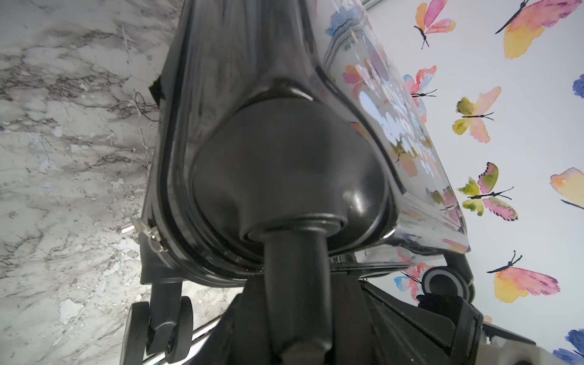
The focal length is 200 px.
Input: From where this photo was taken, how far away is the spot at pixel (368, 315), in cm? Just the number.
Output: 7.1
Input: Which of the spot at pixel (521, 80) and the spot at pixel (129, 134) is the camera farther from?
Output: spot at pixel (521, 80)
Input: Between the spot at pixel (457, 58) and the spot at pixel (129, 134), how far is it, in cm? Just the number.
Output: 79.3
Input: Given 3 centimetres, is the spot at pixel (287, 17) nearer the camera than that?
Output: no
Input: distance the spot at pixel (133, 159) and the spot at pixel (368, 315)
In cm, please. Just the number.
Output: 37.7
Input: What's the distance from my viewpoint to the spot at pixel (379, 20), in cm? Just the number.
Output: 66.2
